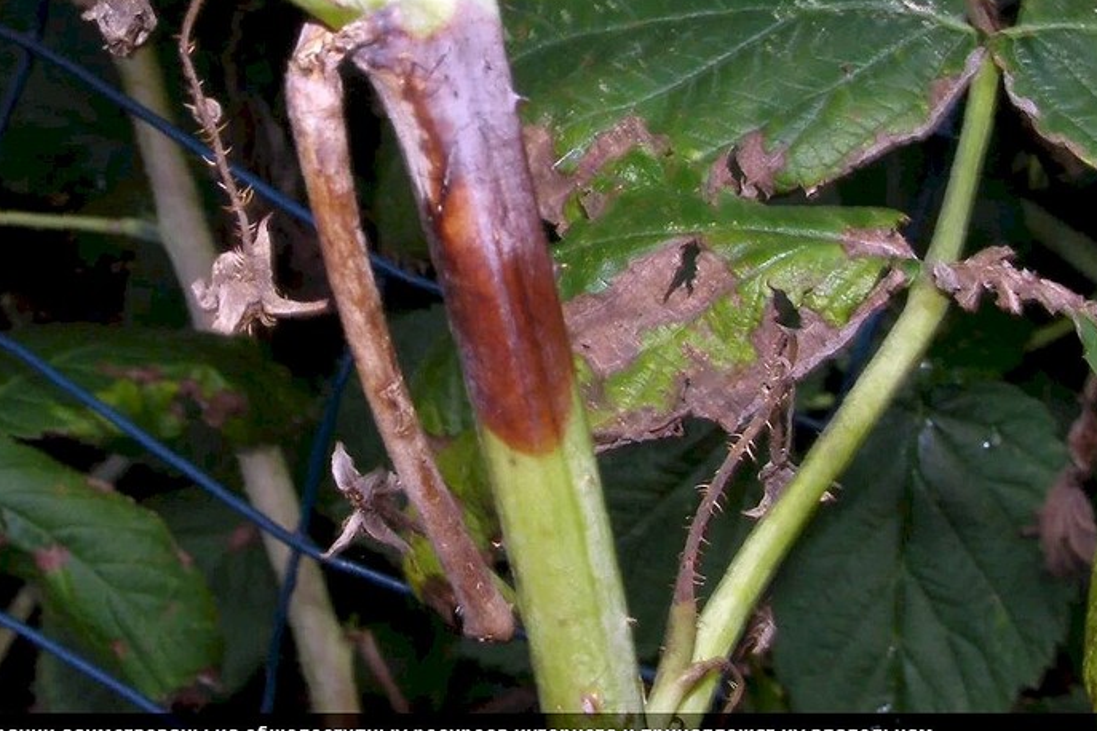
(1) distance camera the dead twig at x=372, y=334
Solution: It's roughly 173 millimeters from the lens.
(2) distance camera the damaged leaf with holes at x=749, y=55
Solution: It's roughly 223 millimeters from the lens.
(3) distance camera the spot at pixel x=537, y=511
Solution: It's roughly 174 millimeters from the lens.
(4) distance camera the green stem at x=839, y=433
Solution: It's roughly 187 millimeters from the lens.
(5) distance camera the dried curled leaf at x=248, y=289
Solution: It's roughly 181 millimeters from the lens.
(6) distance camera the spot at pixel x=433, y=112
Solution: It's roughly 172 millimeters from the lens.
